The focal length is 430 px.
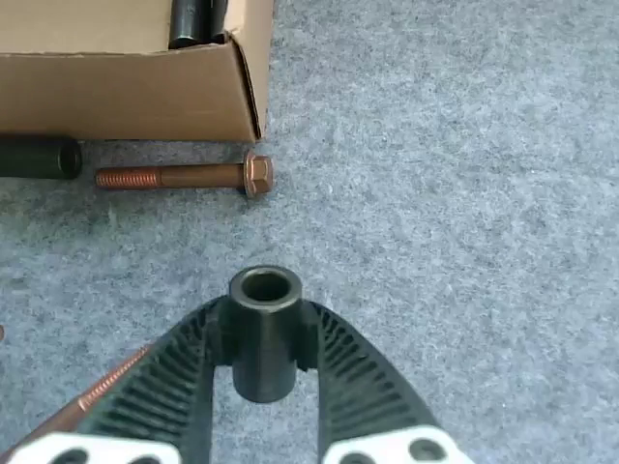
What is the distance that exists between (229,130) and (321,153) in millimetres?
41

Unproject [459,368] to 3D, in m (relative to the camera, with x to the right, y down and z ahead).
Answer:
(0.054, 0.052, 0.166)

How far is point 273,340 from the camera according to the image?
0.362 feet

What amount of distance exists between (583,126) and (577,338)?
94 millimetres

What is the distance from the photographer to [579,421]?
0.519 ft

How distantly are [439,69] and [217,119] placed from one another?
0.353 ft

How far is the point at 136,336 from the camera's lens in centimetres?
17.7

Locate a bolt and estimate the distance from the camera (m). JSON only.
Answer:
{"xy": [184, 175], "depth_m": 0.181}

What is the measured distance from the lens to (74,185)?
199 mm

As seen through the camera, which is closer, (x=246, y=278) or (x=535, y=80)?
(x=246, y=278)

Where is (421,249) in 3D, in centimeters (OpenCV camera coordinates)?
(4.3, 0.7, 18.0)

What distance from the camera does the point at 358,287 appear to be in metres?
0.177

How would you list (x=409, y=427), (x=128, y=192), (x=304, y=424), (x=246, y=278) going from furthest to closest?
(x=128, y=192) → (x=304, y=424) → (x=246, y=278) → (x=409, y=427)

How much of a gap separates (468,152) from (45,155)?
6.87 inches

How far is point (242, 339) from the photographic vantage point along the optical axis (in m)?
0.111

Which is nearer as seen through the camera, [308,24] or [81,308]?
[81,308]

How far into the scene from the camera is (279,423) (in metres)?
0.162

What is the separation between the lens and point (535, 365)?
0.165 m
